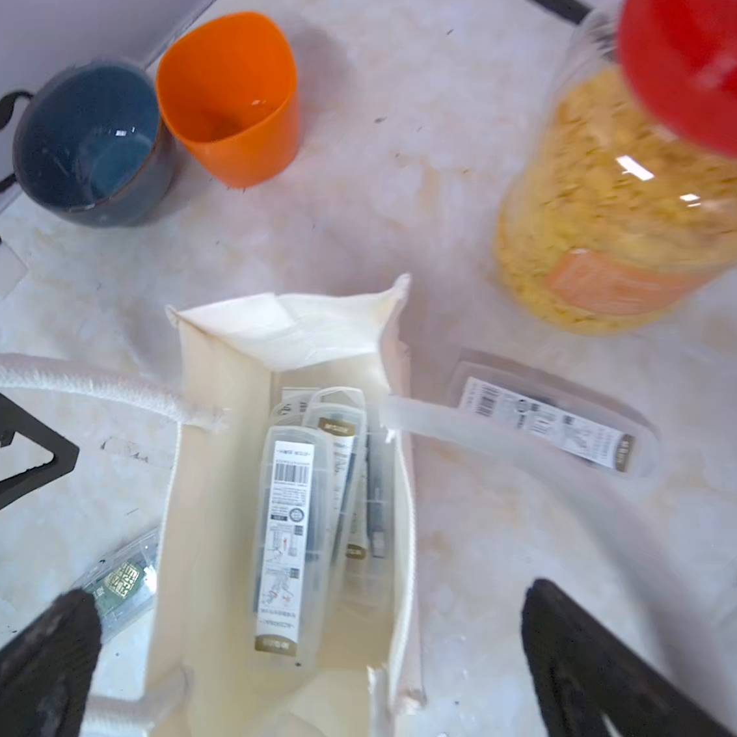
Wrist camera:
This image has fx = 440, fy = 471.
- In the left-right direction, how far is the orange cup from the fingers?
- 8.1 centimeters left, more or less.
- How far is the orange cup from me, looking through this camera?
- It's 41.1 centimeters away.
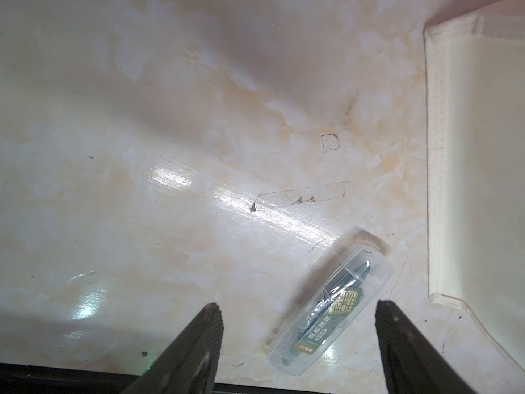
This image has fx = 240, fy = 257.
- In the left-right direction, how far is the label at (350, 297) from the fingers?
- 4.3 centimeters right, more or less.
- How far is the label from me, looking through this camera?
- It's 19.4 centimeters away.
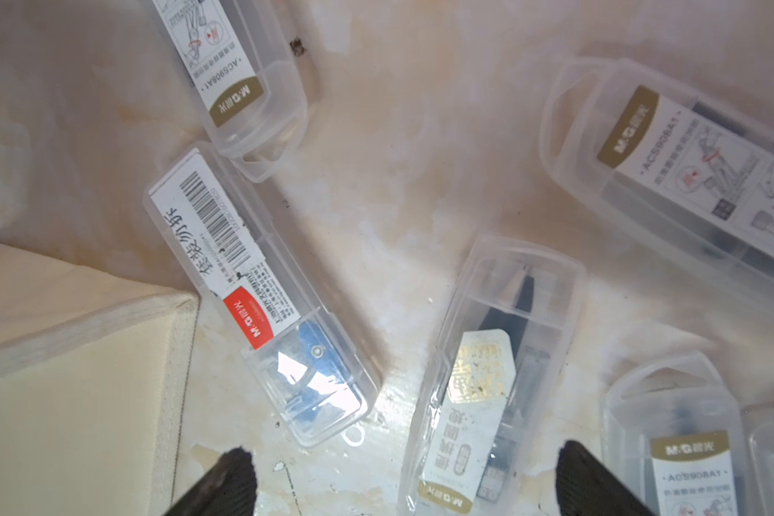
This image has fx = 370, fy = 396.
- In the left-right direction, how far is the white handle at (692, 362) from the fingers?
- 10.7 centimeters right, more or less.
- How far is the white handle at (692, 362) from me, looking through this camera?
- It's 13.9 centimeters away.
